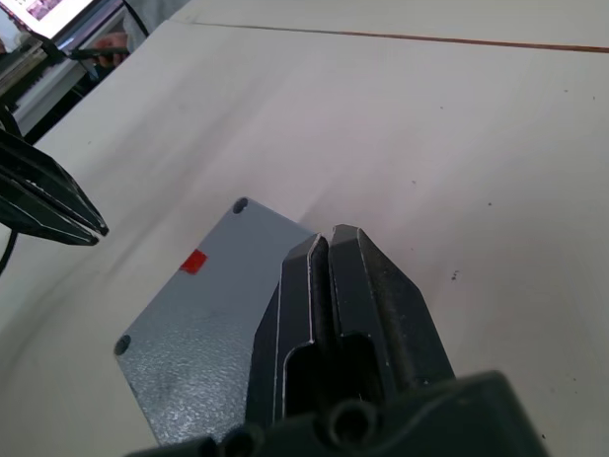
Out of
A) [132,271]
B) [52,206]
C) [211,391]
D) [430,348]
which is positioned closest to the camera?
[430,348]

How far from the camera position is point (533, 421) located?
4.28 inches

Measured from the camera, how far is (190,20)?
44.2 centimetres

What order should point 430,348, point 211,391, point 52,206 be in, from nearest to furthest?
point 430,348 < point 211,391 < point 52,206

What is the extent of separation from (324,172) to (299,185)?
0.01 meters

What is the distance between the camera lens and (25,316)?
24.9 centimetres

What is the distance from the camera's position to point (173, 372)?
0.369 ft

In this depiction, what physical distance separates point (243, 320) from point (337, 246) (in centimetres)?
4.6

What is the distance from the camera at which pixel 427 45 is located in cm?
24.8

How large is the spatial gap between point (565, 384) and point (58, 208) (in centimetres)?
19.9

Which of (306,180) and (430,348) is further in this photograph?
(306,180)

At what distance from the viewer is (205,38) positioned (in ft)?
1.28

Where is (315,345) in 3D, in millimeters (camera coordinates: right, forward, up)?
(2, 64, -19)

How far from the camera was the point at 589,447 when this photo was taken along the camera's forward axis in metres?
0.10

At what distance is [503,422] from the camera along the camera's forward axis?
0.05m

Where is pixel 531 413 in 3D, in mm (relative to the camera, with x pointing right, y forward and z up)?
(65, 110, -53)

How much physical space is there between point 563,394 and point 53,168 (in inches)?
8.21

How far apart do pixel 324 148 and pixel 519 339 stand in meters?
0.13

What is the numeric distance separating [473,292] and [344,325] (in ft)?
0.30

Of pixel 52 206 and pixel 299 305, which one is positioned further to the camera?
pixel 52 206

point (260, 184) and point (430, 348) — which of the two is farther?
point (260, 184)

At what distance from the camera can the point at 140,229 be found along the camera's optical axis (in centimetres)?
26.1

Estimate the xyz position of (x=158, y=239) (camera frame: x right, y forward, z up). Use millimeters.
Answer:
(-93, 247, -7)
